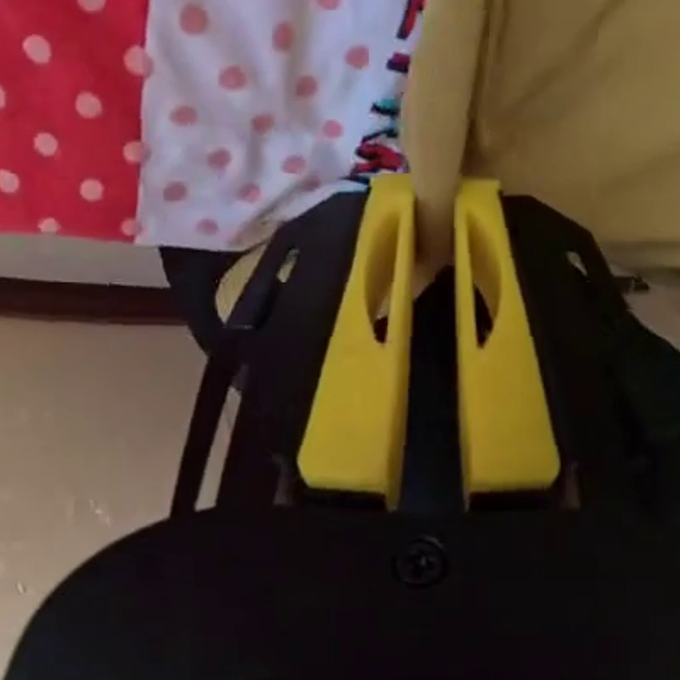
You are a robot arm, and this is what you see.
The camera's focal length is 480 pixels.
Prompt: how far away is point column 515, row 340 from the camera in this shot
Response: Maybe 8.0 centimetres.

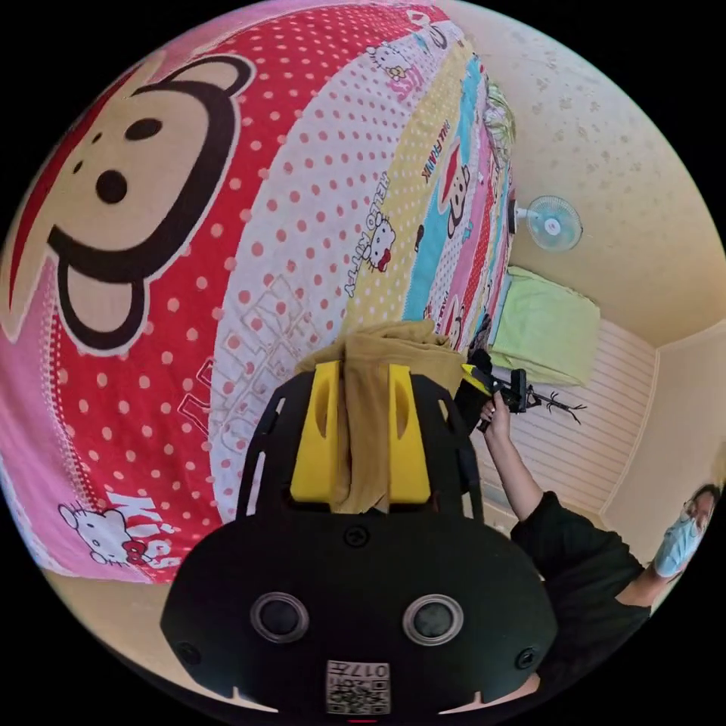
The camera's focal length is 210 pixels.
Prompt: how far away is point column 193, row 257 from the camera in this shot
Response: Maybe 8.5 centimetres.

